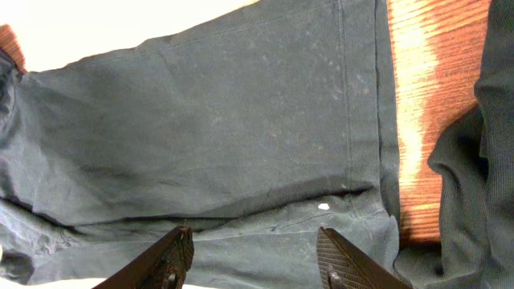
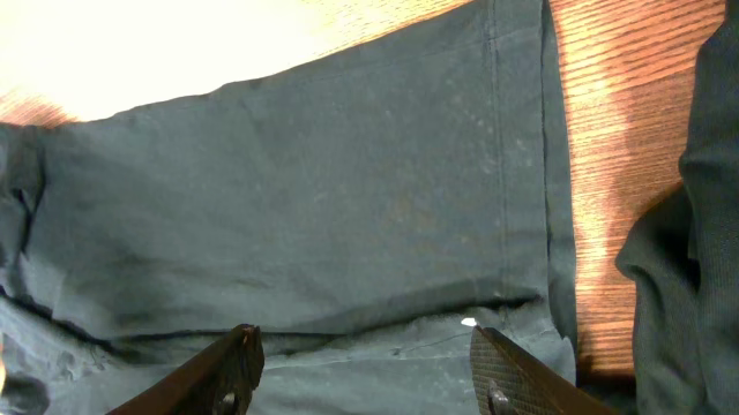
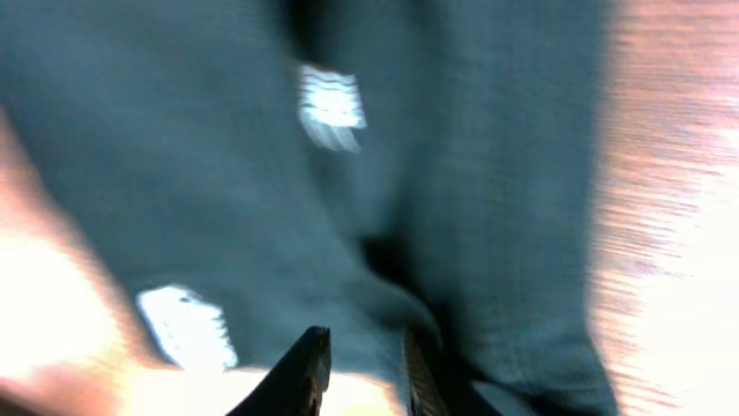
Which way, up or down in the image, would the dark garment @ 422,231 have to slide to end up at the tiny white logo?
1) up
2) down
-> 2) down
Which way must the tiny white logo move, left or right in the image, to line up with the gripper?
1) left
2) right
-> 2) right
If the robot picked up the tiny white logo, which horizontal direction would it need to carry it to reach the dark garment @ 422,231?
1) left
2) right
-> 2) right
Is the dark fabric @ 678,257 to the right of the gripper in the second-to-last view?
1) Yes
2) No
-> 1) Yes
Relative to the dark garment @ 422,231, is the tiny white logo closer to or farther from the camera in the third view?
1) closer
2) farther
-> 2) farther
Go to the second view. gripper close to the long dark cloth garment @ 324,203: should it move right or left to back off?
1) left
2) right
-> 2) right
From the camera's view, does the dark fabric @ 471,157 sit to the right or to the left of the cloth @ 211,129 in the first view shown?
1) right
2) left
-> 1) right
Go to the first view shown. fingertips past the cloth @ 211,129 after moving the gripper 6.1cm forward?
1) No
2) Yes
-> 1) No
